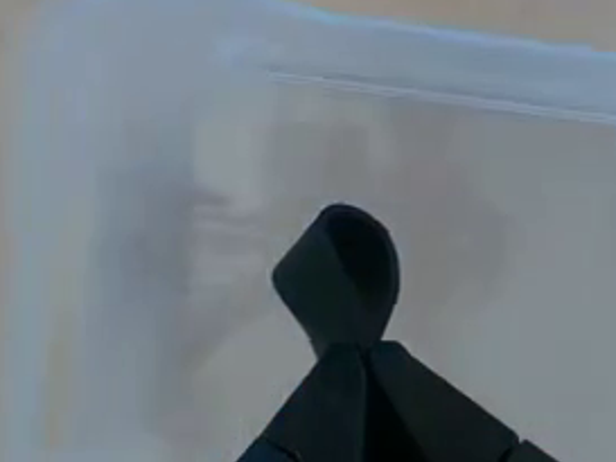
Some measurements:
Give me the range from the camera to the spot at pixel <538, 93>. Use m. Maybe 0.195 m.
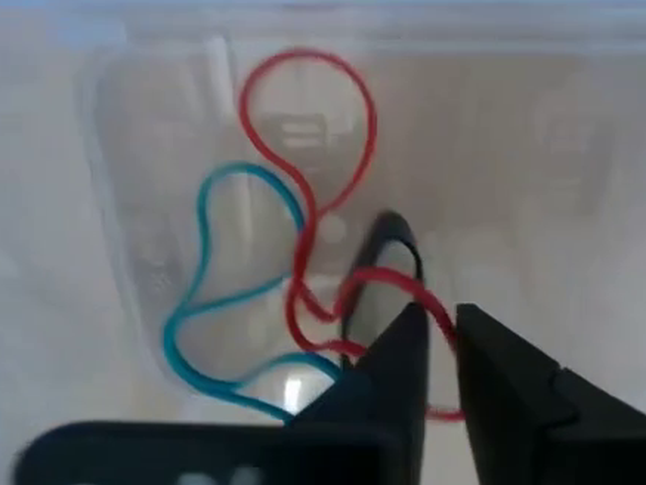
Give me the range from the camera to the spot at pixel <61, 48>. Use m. Maybe 0.136 m.
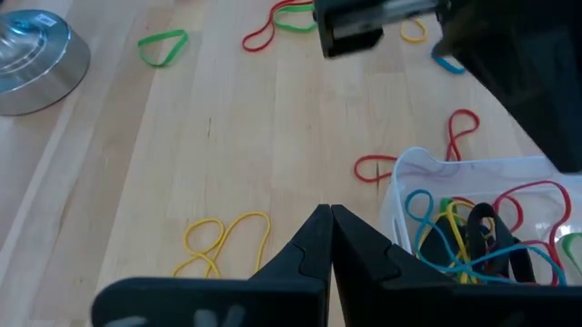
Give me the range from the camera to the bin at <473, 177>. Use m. Maybe 0.265 m.
